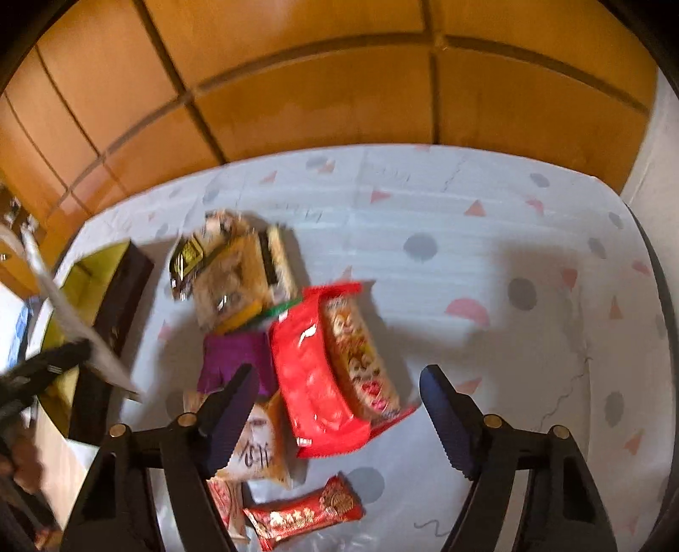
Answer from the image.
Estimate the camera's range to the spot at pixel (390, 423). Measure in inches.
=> 6.1
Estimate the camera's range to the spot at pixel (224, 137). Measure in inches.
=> 14.6
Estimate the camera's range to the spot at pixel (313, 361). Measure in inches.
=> 6.7
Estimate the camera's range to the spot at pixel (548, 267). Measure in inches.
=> 7.4
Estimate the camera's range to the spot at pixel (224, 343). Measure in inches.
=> 7.5
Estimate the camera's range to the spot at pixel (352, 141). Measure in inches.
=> 13.8
